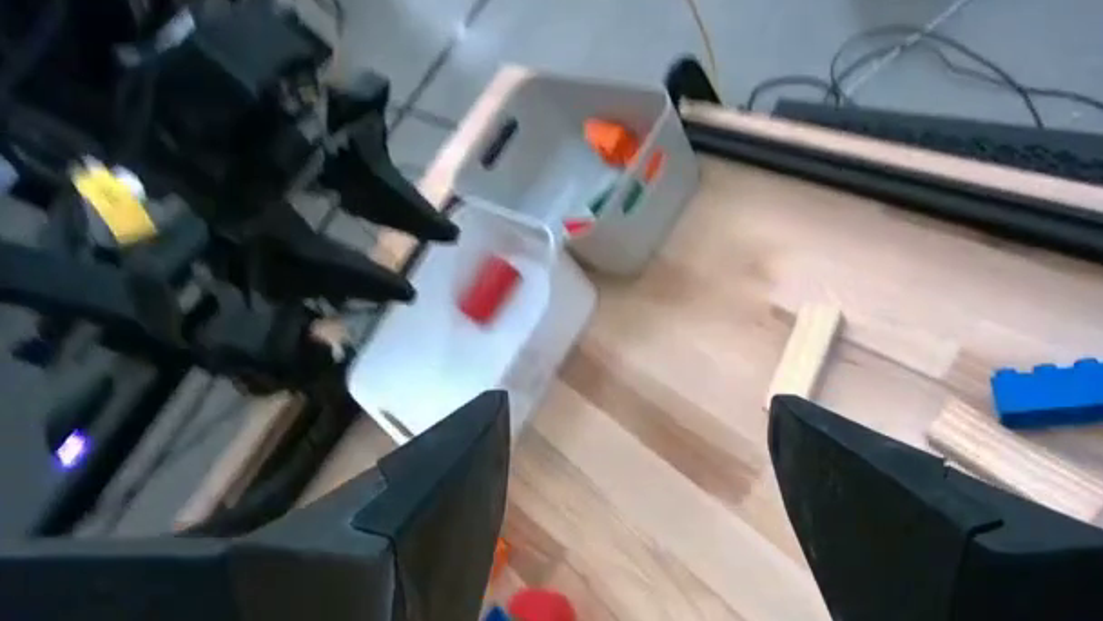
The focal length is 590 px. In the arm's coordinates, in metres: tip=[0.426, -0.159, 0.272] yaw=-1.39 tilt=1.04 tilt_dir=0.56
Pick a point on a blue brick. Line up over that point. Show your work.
Blue brick: pixel (1091, 393)
Where the gripper would land: (892, 595)
Error right in the image ≈ 0.110 m
Error up in the image ≈ 0.073 m
Image right, in the arm's axes = (cos(yaw), sin(yaw)) = (cos(-1.39), sin(-1.39)) = (0.180, -0.984)
Image up, in the arm's axes = (-sin(yaw), cos(yaw)) = (0.984, 0.180)
Move = error right · image right + error up · image up = 0.110 · (0.180, -0.984) + 0.073 · (0.984, 0.180) = (0.092, -0.095) m
Target = tip + move = (0.426, -0.159) + (0.092, -0.095) = (0.518, -0.254) m
Length of the move = √(0.092² + (-0.095)²) = 0.132 m
Lined up already (within 0.02 m)? 0.132 ≥ 0.02, so no
